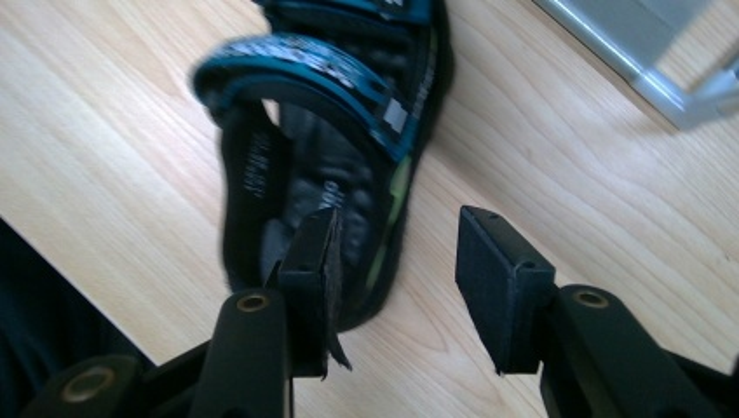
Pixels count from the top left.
pixel of the table: [508, 128]
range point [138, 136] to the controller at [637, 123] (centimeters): no controller visible
